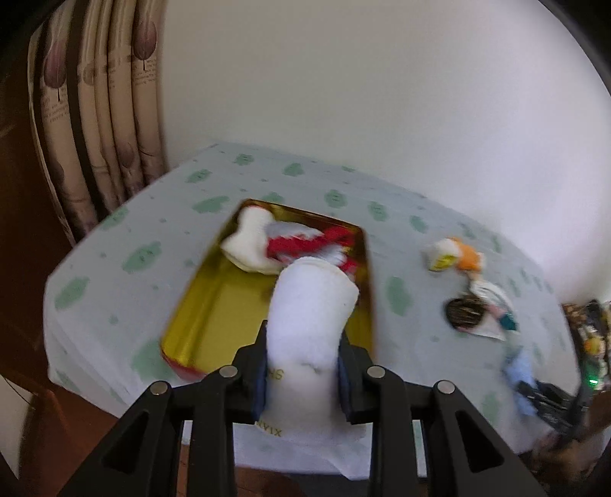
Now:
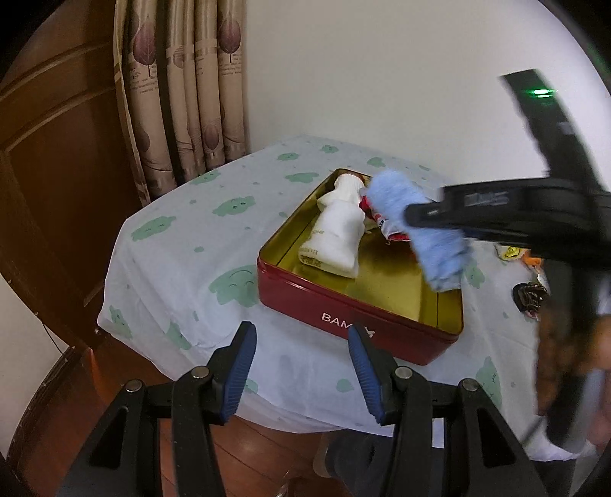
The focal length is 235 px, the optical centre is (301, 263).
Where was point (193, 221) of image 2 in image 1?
[105, 282]
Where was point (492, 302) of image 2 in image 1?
[419, 329]
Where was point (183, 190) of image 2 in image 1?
[94, 239]
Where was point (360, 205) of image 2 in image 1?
[266, 251]
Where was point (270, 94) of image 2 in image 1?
[185, 100]
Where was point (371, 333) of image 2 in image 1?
hidden
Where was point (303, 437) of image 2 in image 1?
hidden
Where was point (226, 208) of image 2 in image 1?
[134, 262]
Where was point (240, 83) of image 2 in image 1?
[154, 91]
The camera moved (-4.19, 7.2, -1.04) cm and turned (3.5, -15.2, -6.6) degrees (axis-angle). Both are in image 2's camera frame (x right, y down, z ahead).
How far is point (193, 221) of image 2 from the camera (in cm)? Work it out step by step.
Same point in image 1: (105, 282)
Lens distortion: too large to triangulate
Depth ≈ 29.4 cm
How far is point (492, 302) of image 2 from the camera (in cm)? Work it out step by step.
Same point in image 1: (419, 329)
Lens distortion: too large to triangulate
Depth ≈ 23.3 cm
